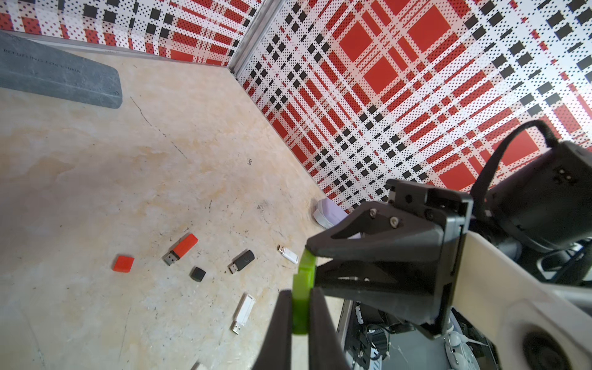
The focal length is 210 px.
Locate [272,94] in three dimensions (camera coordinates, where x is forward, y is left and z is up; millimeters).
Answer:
(750, 98, 300)

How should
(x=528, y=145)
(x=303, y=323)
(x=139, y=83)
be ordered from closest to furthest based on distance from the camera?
(x=303, y=323) < (x=139, y=83) < (x=528, y=145)

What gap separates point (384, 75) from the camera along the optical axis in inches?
23.65

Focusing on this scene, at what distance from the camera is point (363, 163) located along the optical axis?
70.7 cm

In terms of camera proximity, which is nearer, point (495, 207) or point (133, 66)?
point (495, 207)

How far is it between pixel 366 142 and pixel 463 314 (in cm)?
59.2

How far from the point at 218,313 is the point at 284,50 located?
0.702 meters

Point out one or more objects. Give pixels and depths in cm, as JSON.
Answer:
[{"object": "red drive", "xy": [181, 248], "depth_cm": 31.4}, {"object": "black cap", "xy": [198, 273], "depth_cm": 31.4}, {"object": "white drive", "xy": [244, 312], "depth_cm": 33.2}, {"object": "red cap", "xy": [123, 263], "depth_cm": 26.3}, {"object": "black drive", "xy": [242, 261], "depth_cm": 37.3}]

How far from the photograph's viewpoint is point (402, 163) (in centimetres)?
66.0

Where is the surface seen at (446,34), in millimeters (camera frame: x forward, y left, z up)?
(520, -368, 347)

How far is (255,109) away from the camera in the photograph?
2.233 feet

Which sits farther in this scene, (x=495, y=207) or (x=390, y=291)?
(x=495, y=207)

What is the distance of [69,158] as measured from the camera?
0.922 feet

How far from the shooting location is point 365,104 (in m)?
0.644

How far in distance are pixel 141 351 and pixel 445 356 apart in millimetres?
906

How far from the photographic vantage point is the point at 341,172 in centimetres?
75.1

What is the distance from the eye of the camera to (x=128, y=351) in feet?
0.758

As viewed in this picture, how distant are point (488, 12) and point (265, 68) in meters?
0.609
